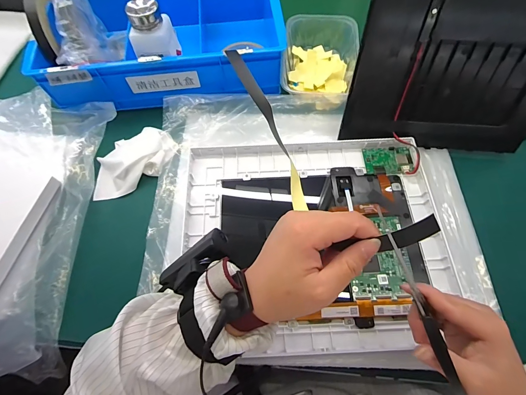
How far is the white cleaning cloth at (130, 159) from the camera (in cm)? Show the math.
Edges: (92, 198), (178, 145)
Real size ≈ 14.2 cm
Size in the image = sqrt((178 - 92)^2 + (198 - 145)^2) = 101 px
Focal length ≈ 300 px
Depth = focal length * real size / size in the image = 300 * 14.2 / 101 = 42.2 cm
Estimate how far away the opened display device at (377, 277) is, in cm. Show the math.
Edges: (182, 229), (451, 229)
Real size ≈ 32.4 cm
Size in the image = 451 - 182 = 269 px
Depth = focal length * real size / size in the image = 300 * 32.4 / 269 = 36.1 cm
